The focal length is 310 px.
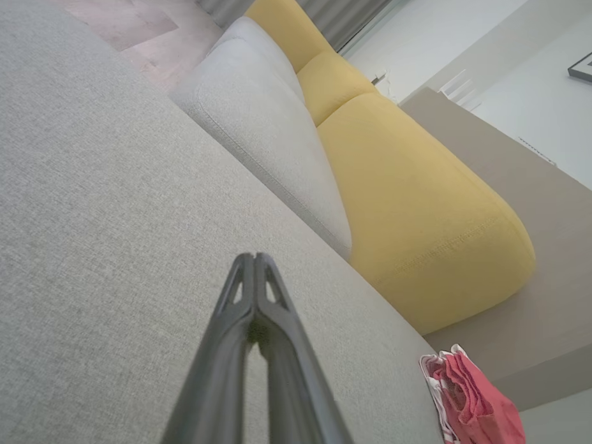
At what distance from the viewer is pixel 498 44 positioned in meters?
1.787

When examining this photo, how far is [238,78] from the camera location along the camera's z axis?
0.833 metres

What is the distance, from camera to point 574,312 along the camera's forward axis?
78.0cm

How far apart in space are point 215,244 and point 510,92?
2030 millimetres

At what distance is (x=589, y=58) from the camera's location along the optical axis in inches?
60.30

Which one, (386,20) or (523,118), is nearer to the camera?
(523,118)

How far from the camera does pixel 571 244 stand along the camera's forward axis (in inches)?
34.59

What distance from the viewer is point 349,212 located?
1025 millimetres

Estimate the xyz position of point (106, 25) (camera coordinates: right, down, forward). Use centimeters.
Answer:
(-78.4, -82.8, 121.5)

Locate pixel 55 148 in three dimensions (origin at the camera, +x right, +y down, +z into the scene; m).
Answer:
(-0.165, -0.052, 0.194)

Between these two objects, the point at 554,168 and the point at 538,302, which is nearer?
the point at 538,302

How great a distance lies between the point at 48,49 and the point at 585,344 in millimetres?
1072

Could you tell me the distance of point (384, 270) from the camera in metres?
0.813

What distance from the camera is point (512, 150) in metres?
1.199

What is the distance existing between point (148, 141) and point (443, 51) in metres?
2.149

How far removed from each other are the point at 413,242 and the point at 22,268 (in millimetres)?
782

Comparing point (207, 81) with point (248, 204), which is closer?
point (248, 204)

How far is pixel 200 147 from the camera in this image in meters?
0.374

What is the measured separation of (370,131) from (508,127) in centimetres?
80.8

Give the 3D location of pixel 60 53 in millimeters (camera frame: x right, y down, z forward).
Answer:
(-221, -160, 267)

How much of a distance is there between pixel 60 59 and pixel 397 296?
0.808m

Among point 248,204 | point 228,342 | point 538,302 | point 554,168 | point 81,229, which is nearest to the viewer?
point 228,342

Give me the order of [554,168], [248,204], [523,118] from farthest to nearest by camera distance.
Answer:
[523,118], [554,168], [248,204]
